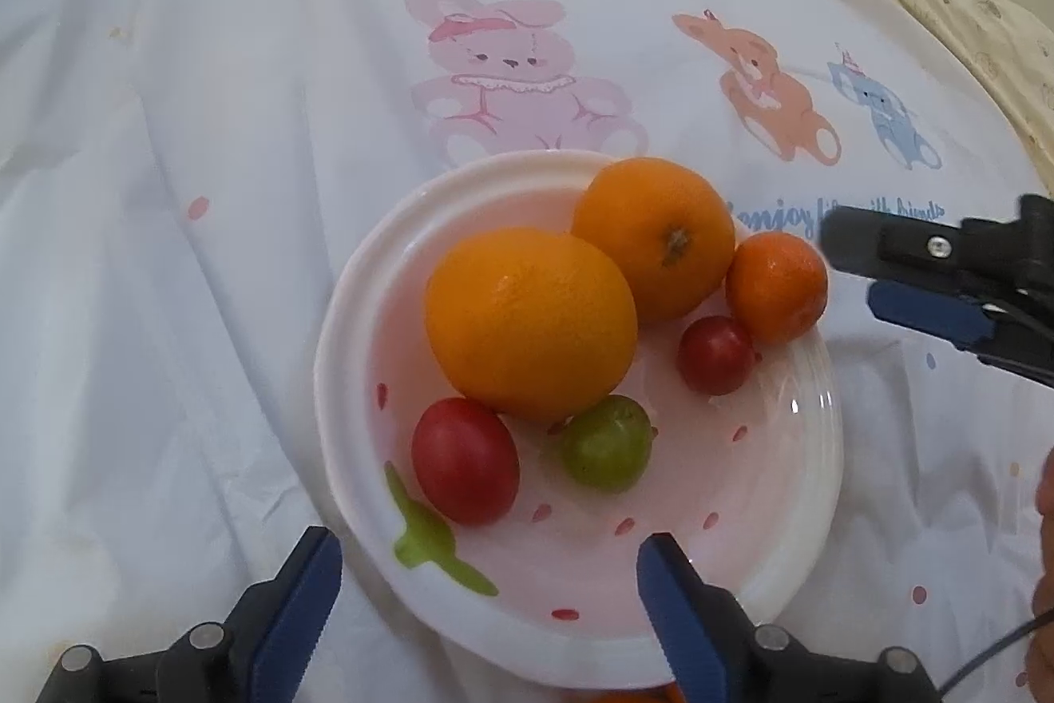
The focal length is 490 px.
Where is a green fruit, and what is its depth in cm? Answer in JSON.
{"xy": [605, 443], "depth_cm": 14.9}
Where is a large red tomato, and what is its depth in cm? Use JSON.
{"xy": [465, 459], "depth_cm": 13.9}
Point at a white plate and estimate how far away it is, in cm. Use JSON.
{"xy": [789, 577], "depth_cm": 14.4}
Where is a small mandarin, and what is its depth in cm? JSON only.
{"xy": [777, 287], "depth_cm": 15.0}
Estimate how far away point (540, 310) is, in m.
0.13
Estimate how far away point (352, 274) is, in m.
0.15
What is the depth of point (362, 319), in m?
0.15
